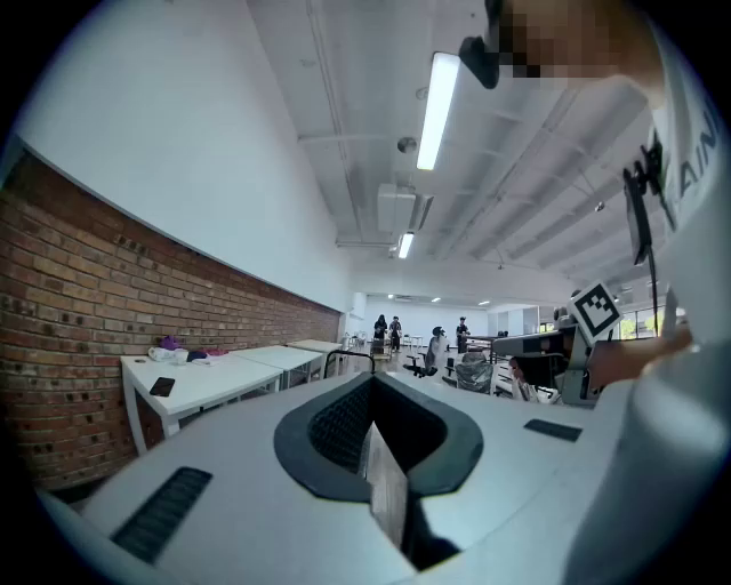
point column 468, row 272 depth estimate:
15.5 feet
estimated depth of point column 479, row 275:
15.2 feet
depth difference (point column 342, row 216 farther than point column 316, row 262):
1.7 feet
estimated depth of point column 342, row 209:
9.7 feet
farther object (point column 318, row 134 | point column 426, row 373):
Point column 426, row 373
